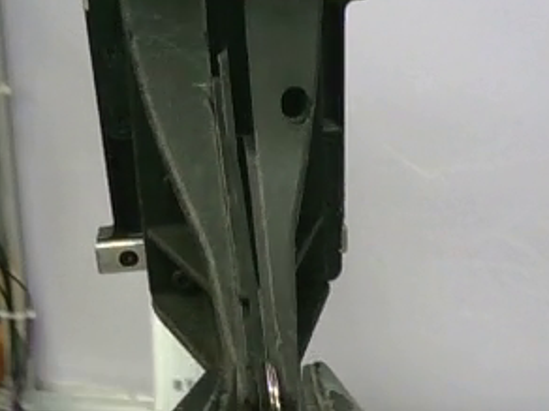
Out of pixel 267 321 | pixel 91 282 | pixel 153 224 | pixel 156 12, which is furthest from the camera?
pixel 91 282

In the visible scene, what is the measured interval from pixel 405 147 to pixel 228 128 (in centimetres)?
62.1

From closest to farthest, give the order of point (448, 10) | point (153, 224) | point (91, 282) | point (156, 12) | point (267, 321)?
point (267, 321), point (156, 12), point (153, 224), point (448, 10), point (91, 282)

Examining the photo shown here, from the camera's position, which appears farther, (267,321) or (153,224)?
(153,224)

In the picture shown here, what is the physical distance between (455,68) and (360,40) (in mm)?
101

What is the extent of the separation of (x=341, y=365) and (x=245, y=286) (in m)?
0.732

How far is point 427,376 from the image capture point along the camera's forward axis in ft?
2.865

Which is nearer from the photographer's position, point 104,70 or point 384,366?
point 104,70

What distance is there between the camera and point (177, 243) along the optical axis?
0.682 feet

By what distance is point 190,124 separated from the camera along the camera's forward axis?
0.186 metres

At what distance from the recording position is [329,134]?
0.725 ft

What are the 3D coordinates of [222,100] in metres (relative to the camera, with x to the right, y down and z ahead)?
(-0.013, -0.026, 0.190)

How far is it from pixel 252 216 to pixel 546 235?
700 mm

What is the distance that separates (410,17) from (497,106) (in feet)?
0.418

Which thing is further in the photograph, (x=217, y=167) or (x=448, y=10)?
(x=448, y=10)

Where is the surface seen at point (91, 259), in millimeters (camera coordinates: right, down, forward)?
(-209, 63, 838)

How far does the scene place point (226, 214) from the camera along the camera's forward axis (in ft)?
0.583

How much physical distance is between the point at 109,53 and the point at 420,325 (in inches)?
27.79

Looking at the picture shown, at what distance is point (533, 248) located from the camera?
0.816m

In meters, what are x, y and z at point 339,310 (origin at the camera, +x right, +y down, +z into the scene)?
(0.075, 0.123, 0.853)

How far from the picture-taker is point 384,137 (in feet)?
2.584

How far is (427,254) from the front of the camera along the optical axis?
0.825 m

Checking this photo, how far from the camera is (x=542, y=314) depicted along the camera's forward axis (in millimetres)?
840
